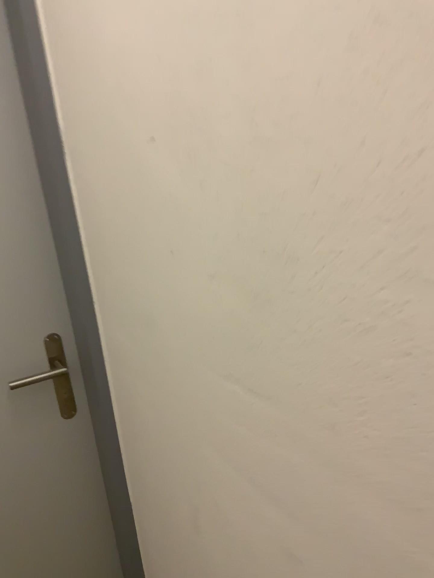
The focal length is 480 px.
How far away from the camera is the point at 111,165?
32.0 inches

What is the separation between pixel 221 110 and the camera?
52cm

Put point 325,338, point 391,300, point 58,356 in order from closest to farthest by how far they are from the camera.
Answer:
point 391,300 < point 325,338 < point 58,356

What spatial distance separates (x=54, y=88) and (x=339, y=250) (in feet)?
2.49

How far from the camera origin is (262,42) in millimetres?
439

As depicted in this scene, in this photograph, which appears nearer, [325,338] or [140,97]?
[325,338]

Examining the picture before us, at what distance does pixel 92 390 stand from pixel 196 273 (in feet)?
2.10

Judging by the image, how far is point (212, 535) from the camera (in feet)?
2.74

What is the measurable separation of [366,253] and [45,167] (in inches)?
33.2

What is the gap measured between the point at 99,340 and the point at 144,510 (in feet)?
1.43

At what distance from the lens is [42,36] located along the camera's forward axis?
0.93 meters

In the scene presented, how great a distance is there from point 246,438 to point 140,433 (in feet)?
1.50

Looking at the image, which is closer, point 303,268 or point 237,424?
point 303,268

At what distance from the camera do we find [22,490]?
1.20 meters

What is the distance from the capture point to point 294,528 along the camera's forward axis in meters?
0.60

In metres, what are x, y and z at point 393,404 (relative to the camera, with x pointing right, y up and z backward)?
(0.15, -0.10, -0.41)

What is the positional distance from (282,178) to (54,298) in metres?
0.84

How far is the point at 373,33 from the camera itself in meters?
0.34

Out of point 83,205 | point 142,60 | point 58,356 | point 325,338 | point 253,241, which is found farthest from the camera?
point 58,356

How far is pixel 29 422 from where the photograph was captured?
1171 millimetres

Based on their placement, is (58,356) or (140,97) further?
(58,356)

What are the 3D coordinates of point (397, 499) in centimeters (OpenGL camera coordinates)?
(16, -20, -43)

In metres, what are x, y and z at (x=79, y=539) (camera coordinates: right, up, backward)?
(-0.37, -0.70, -1.30)
